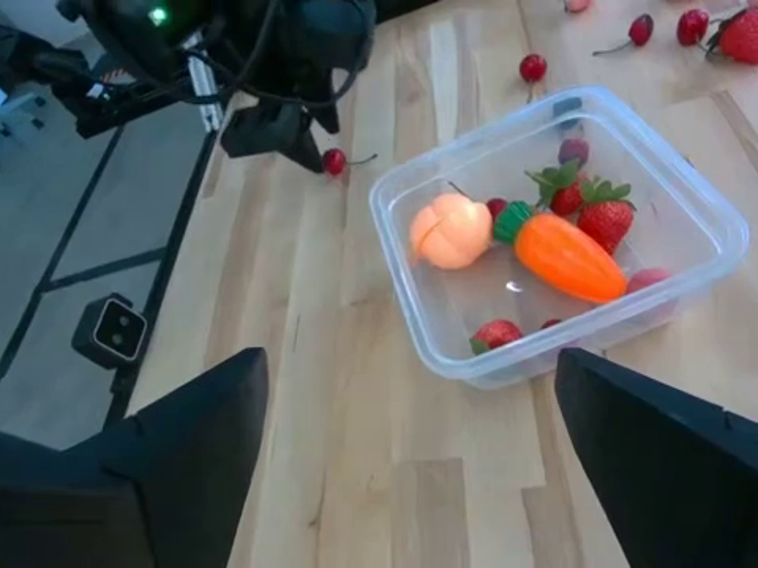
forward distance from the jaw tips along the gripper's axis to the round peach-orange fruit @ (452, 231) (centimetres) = 23.1
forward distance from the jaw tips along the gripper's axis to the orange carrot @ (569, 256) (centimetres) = 19.0
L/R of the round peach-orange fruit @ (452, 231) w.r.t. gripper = right
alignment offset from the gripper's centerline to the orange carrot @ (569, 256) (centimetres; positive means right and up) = (10.0, -3.5)
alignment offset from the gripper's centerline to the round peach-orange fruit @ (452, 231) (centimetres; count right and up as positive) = (3.7, -3.0)
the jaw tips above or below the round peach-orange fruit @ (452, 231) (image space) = below
